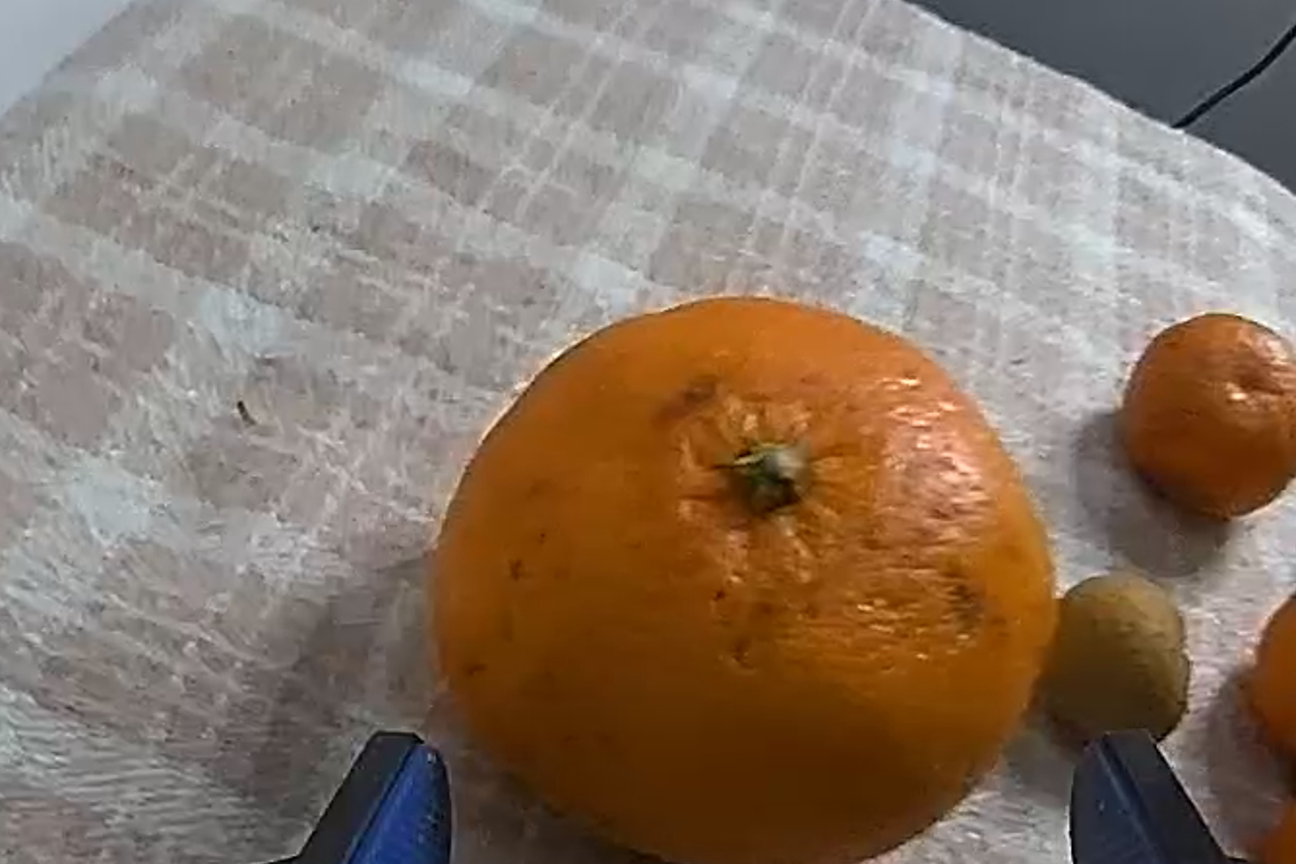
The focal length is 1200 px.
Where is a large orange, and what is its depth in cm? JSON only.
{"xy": [746, 568], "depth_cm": 11.5}
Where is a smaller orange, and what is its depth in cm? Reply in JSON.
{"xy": [1221, 394], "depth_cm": 20.8}
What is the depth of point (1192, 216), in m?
0.294
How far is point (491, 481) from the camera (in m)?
0.127
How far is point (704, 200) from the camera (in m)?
0.231
